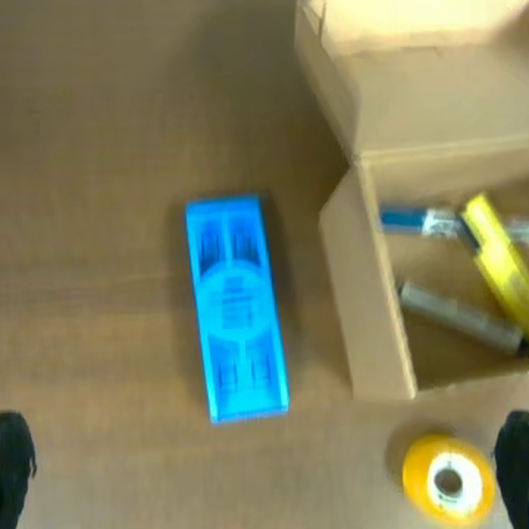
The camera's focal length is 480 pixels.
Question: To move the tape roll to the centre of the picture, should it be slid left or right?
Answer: left

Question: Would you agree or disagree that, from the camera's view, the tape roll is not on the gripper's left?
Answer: agree

